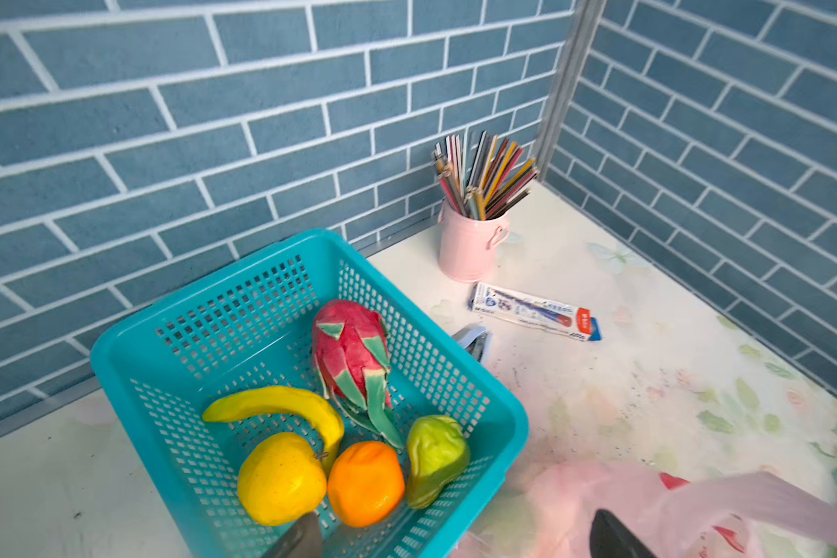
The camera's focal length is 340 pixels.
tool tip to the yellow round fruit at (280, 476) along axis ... 15.6 centimetres
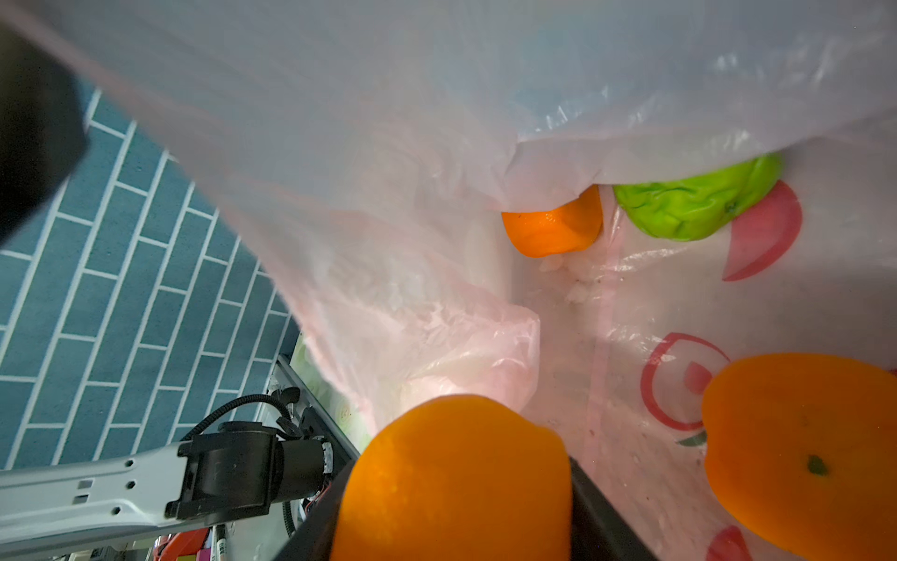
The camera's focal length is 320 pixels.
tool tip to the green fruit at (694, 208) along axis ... 10.7 centimetres
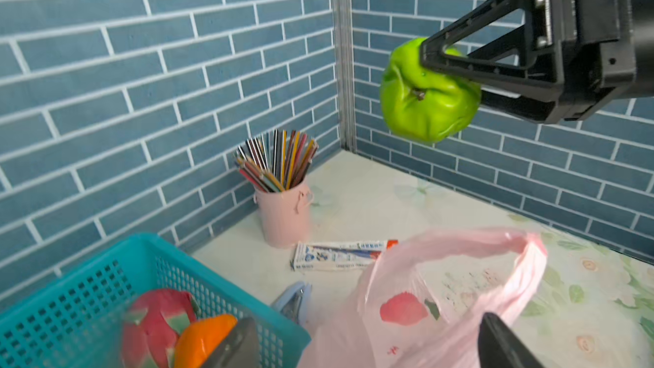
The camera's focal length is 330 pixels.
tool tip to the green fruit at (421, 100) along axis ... 14.2 centimetres
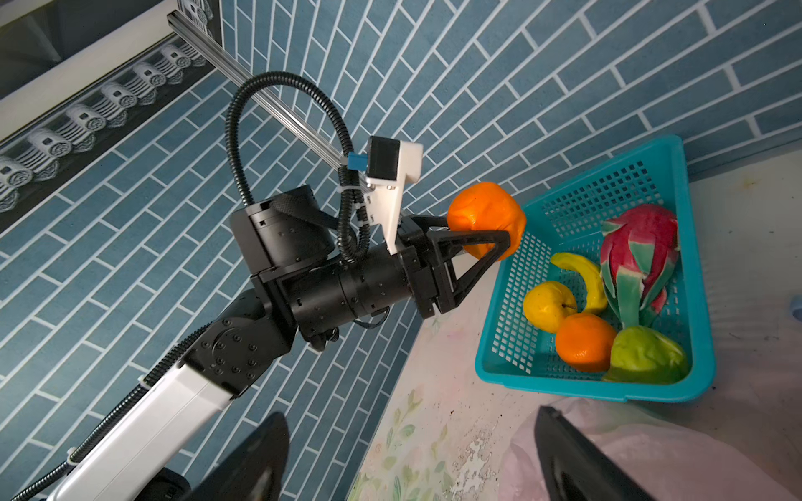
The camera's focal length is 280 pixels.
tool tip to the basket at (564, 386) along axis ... 16.0 centimetres
